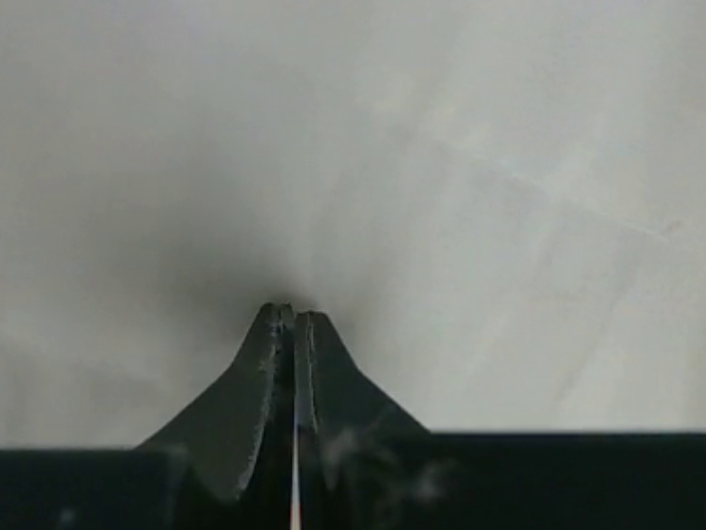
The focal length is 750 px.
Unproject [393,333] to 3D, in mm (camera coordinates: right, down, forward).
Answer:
(8, 14, 154)

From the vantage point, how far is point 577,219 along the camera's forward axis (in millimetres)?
155

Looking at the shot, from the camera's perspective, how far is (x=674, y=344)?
0.173 m

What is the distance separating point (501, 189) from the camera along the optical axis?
148 mm

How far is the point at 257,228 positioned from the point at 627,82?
0.254 feet

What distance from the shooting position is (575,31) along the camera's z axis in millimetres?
140

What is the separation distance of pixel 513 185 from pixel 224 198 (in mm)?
57

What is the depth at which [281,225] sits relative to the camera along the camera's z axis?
14.0 cm

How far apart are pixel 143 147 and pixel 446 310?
69 millimetres

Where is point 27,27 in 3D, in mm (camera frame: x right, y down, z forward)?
(-53, -39, 117)

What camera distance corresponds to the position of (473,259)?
15.2cm

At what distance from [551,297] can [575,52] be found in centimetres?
5.0

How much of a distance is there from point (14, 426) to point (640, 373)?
13.4cm

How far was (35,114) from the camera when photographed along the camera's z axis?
0.122 metres

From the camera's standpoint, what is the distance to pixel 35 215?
0.128 metres

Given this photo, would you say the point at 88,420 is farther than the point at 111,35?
Yes

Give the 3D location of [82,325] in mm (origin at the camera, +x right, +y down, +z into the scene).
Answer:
(-51, 11, 138)

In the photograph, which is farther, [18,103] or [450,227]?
[450,227]

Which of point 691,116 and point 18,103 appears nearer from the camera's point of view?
point 18,103

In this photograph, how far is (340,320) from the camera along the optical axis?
150 mm

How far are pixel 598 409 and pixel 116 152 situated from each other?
0.120 meters
